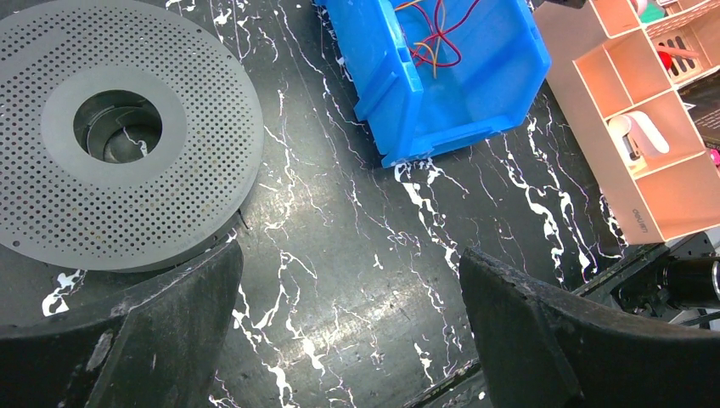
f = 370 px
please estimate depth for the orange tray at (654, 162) 439 millimeters or so.
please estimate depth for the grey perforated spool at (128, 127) 313 millimeters or so.
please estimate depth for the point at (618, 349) 60 millimeters or so.
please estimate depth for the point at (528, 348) 91 millimeters or so.
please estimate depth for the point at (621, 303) 440 millimeters or so.
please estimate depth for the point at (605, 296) 441 millimeters or so.
